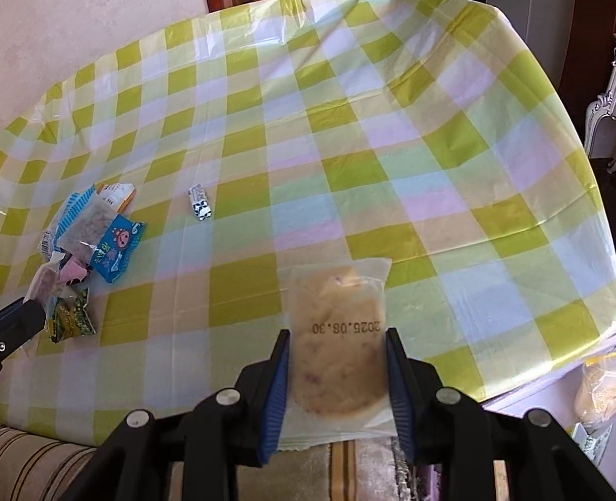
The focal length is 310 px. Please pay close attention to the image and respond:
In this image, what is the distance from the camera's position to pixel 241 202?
0.29 m

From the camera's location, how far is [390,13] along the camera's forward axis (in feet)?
1.30

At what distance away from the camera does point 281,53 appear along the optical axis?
46.0 cm

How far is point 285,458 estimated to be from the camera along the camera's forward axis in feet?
0.49

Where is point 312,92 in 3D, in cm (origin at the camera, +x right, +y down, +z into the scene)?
(0.2, -22.1, 39.7)

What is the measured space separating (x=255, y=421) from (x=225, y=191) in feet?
0.90

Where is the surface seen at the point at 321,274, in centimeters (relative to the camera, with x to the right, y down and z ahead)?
(0.5, 1.0, 12.5)

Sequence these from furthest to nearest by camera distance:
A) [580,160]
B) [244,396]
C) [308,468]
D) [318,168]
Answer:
[318,168] > [580,160] > [308,468] > [244,396]

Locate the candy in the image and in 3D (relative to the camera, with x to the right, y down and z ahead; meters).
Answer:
(200, 203), at (-0.101, -0.044, 0.277)

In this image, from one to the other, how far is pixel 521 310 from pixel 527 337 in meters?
0.02

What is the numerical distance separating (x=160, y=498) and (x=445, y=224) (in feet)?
0.83

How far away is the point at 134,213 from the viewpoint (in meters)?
0.32

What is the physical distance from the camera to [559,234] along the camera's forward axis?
20.0 centimetres

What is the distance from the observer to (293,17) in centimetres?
45.7

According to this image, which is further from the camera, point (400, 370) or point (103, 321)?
point (103, 321)

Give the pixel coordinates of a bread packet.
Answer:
(602, 384)

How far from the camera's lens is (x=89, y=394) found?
0.618ft

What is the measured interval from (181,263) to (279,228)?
0.304ft

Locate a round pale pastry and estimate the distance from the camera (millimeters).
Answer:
(338,359), 104 millimeters

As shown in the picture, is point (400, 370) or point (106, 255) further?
point (106, 255)
